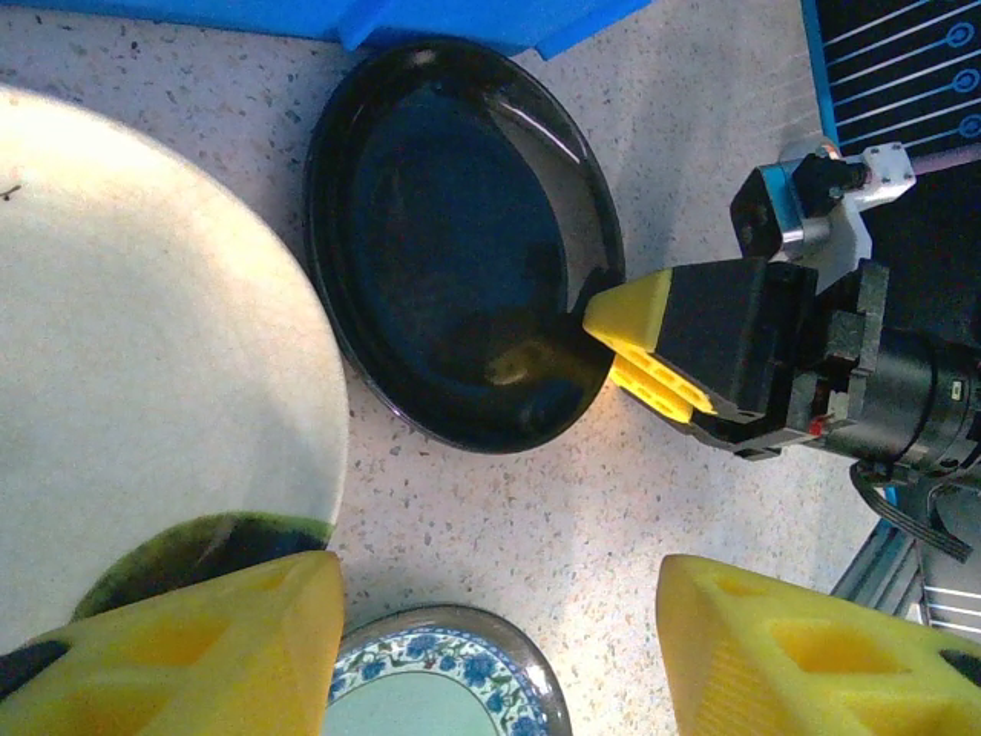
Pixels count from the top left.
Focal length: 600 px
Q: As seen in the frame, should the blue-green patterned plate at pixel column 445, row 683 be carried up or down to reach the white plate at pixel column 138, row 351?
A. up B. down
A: A
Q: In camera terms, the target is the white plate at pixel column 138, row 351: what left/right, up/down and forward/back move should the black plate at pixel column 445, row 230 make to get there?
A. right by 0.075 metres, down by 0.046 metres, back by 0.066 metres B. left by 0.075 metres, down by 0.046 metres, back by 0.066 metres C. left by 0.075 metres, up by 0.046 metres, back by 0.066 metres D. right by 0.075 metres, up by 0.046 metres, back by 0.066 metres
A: B
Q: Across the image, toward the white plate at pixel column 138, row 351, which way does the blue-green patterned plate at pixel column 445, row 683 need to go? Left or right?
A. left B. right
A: A
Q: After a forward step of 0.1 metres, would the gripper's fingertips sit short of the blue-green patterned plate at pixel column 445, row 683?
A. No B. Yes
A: A
